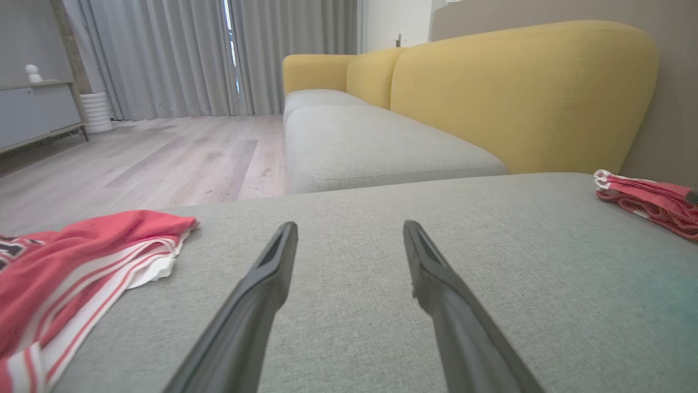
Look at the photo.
Input: Compute the depth of the spot at pixel (328, 99) in camera coordinates.
Output: About 176.9 centimetres
Input: farther from camera: the spot at pixel (251, 136) or the spot at pixel (525, 151)?
Output: The spot at pixel (251, 136)
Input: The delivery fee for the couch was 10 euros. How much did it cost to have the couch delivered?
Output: 10 euros
Input: am i right that the spot at pixel (521, 239) is further from camera than the point seen at (518, 93)
Output: No
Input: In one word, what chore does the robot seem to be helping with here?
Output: Folding
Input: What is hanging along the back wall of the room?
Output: Long grey curtains are hanging there.
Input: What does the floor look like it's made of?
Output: It looks like light wood planks.
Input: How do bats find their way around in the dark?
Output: Many bats use echolocation, making calls and listening for the echoes.
Input: In this image, is the spot at pixel (434, 71) over 200 centimetres away from the camera?
Output: No
